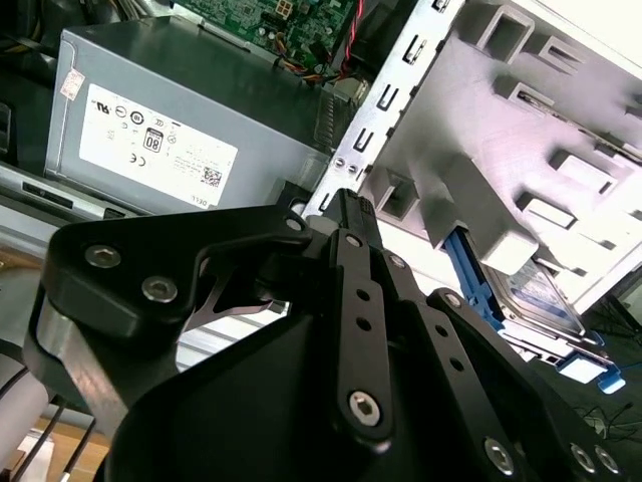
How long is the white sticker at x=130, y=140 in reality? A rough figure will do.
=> roughly 8 cm
